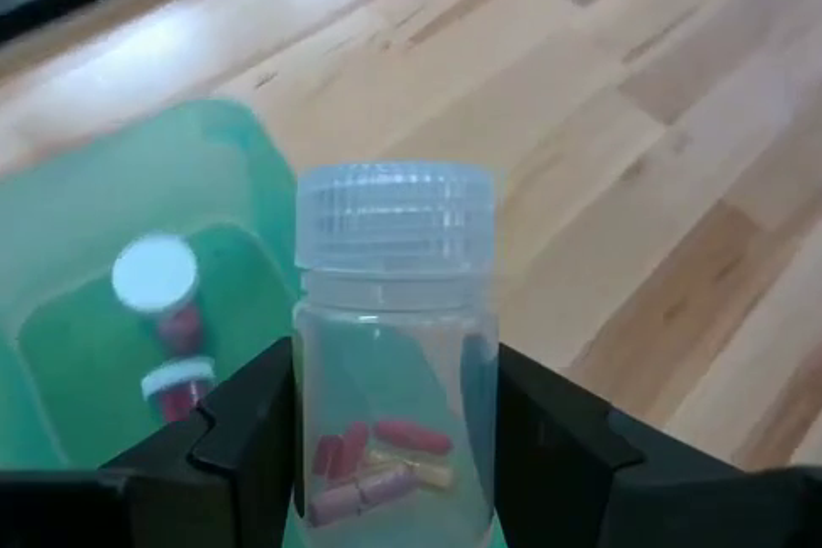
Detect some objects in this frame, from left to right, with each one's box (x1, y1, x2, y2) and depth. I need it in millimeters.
1. white capped vial: [112, 233, 203, 357]; 188 mm
2. red capsule pill: [311, 435, 342, 475]; 86 mm
3. red capsule pill: [374, 419, 453, 455]; 83 mm

